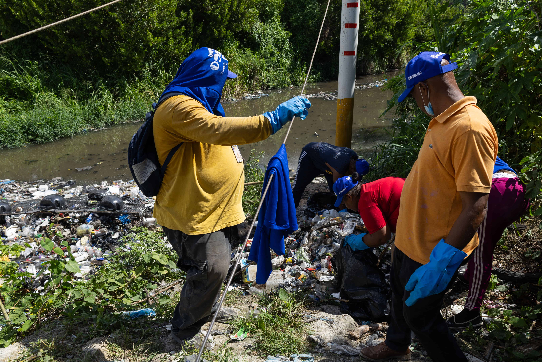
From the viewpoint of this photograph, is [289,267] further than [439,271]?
Yes

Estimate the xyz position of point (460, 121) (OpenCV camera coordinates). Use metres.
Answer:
(0.81, -0.25, 1.59)

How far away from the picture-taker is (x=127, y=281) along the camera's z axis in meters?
3.10

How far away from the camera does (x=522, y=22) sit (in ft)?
9.79

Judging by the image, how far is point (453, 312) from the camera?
9.22 ft

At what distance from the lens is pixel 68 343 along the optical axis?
2533 mm

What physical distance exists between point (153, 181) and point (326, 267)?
188 centimetres

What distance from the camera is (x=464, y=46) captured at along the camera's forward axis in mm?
3545

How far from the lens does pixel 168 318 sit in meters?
2.79

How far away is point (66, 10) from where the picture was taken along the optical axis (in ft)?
29.0

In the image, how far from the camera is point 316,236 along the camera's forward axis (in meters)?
3.87

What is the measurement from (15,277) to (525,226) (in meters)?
4.31

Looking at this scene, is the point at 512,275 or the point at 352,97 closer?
the point at 512,275

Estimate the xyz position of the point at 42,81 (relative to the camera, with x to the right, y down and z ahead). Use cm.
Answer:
(-575, -250, 938)

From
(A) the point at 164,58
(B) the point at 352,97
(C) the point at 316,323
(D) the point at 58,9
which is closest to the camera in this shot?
(C) the point at 316,323

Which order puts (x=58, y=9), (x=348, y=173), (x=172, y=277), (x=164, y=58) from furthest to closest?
(x=164, y=58), (x=58, y=9), (x=348, y=173), (x=172, y=277)

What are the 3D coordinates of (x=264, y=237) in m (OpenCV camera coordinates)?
(-0.05, 0.42, 2.74)

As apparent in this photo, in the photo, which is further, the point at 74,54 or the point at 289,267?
the point at 74,54

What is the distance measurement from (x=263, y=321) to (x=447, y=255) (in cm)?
141

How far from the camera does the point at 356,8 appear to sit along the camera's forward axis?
14.2 ft

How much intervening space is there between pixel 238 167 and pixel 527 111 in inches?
100

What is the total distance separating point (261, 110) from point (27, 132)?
570 centimetres

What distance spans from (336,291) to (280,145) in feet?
16.4
